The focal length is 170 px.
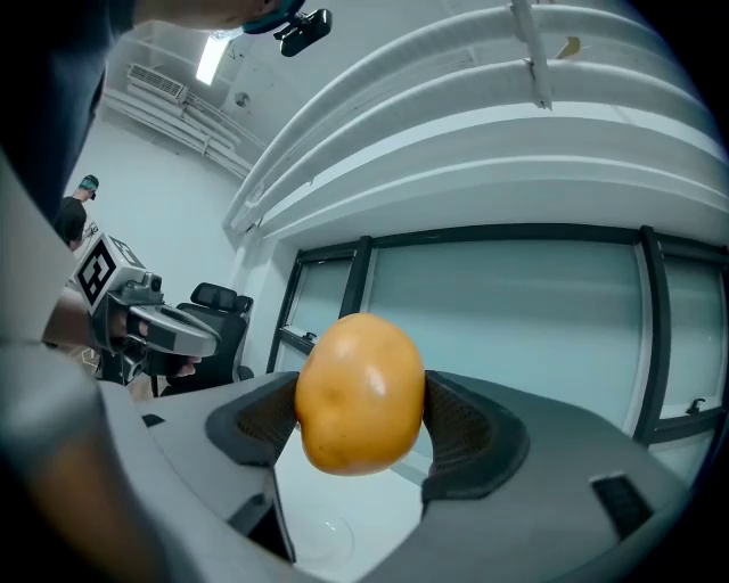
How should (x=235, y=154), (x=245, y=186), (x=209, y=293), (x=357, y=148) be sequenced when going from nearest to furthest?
1. (x=357, y=148)
2. (x=209, y=293)
3. (x=245, y=186)
4. (x=235, y=154)

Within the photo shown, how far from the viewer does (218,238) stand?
6.255ft

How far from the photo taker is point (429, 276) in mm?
946

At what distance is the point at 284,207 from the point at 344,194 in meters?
0.718

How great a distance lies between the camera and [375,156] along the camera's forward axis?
80.0cm

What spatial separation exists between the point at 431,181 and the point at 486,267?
0.503 m

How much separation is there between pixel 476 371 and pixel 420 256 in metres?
0.697

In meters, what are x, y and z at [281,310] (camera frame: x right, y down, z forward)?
(-0.842, 0.228, 1.657)

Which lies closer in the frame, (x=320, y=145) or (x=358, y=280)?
(x=320, y=145)

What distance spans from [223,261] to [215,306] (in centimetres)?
138.1

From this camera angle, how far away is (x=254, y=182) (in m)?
1.059

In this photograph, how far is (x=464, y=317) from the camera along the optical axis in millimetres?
775

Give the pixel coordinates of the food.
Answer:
(361, 393)

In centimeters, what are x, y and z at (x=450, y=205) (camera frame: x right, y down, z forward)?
(40.2, -38.5, 70.9)

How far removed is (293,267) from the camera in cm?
175.3

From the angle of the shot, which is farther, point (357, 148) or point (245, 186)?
point (245, 186)

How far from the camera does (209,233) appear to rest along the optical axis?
1.807 metres

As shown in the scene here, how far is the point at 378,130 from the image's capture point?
23.66 inches
